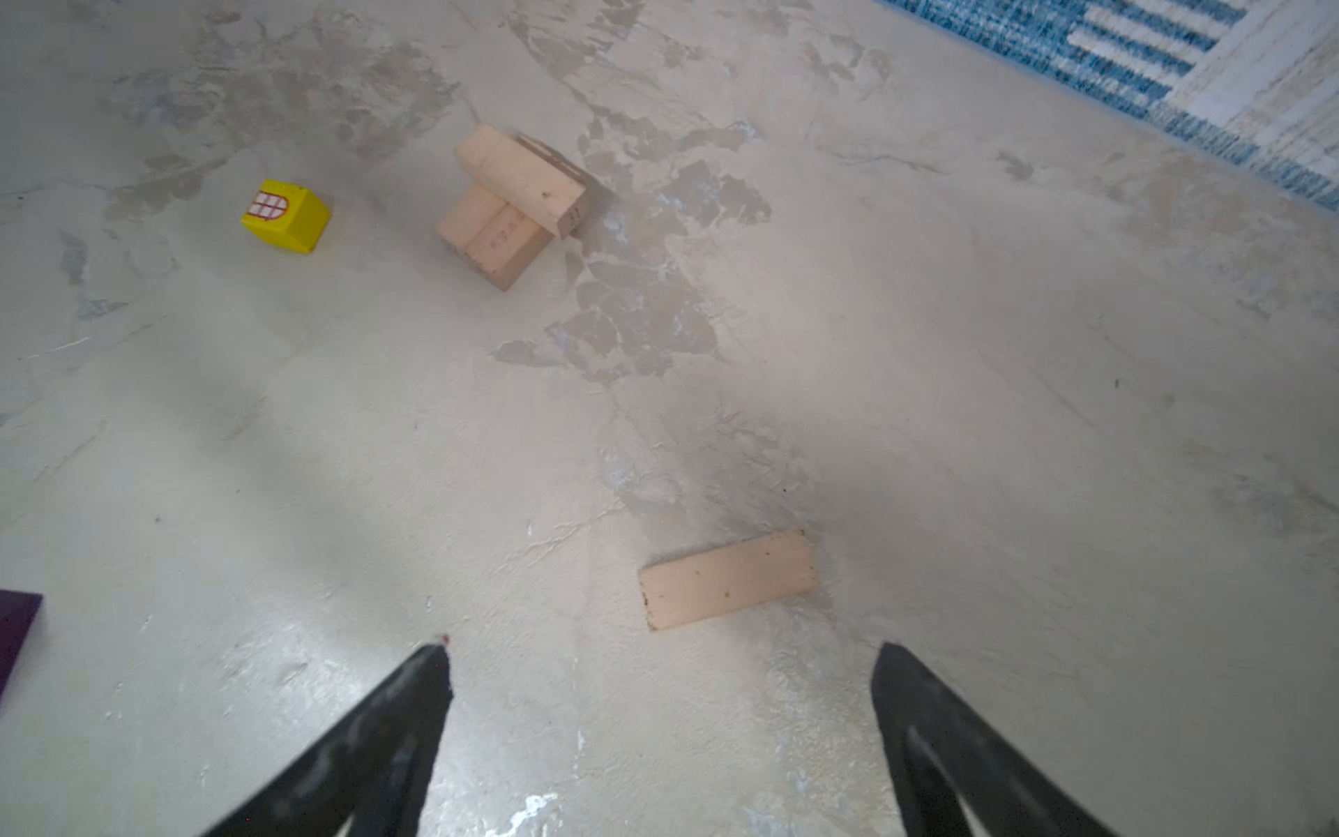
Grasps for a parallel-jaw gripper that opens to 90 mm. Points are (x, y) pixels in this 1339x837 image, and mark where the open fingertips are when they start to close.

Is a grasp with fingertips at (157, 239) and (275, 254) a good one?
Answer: No

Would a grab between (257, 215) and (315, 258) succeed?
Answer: Yes

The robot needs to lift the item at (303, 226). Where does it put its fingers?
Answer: [[275, 174], [327, 276]]

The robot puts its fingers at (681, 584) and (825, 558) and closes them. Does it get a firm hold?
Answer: No

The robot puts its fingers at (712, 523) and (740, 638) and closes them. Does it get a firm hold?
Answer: Yes

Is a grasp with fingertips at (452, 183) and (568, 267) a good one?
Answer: Yes

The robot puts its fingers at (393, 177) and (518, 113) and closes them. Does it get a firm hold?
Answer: No

